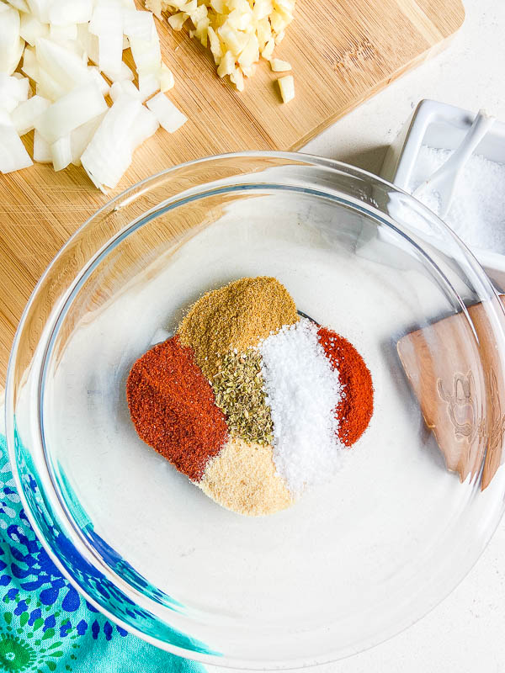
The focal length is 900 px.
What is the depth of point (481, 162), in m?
0.35
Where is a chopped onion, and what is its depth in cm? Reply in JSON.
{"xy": [112, 144], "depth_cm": 33.8}
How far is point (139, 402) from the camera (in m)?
0.35
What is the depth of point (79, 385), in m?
0.37
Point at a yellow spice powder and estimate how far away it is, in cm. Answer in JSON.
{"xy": [236, 319], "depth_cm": 34.3}
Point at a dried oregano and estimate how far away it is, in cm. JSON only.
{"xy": [243, 396], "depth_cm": 34.3}
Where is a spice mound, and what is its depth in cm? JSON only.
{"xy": [251, 398], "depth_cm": 34.3}
